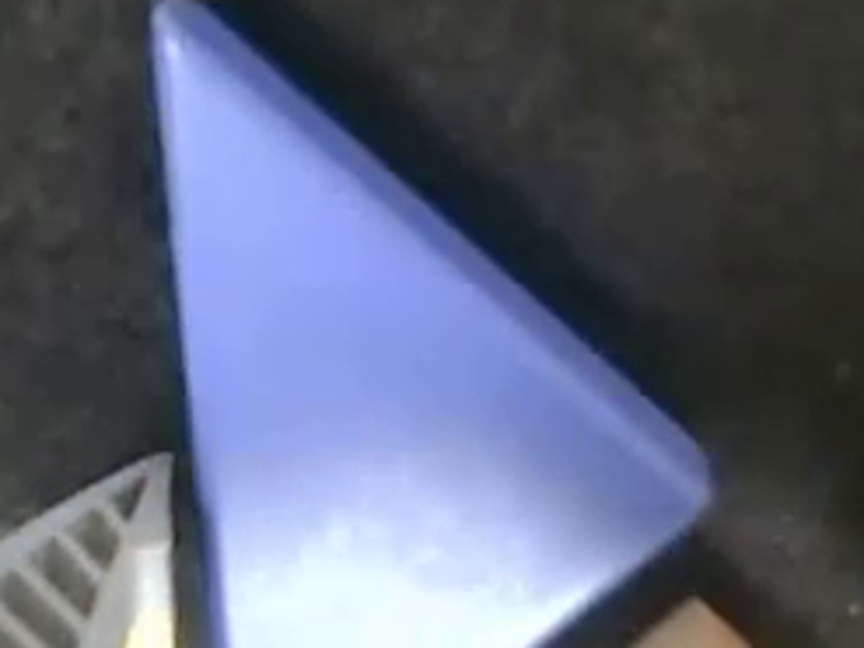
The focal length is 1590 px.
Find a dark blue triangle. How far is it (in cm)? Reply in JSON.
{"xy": [432, 474], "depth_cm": 10.3}
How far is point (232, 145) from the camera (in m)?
0.096
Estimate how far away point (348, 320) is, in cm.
10.0
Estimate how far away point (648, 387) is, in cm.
10.5
